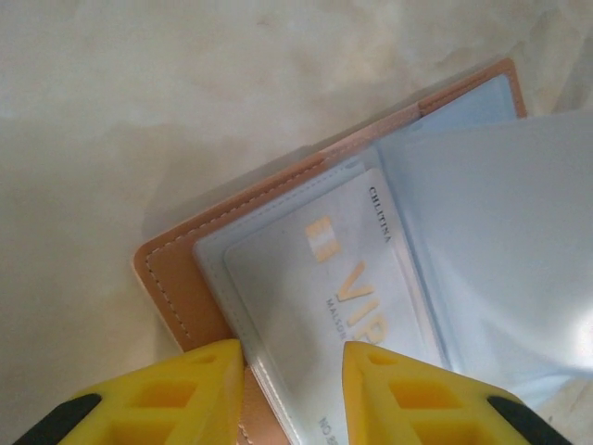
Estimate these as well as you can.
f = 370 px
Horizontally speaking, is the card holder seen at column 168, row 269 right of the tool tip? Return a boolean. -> false
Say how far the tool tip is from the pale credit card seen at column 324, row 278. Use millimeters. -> 24
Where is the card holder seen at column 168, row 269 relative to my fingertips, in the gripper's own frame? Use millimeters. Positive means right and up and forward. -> [-31, 23, 6]
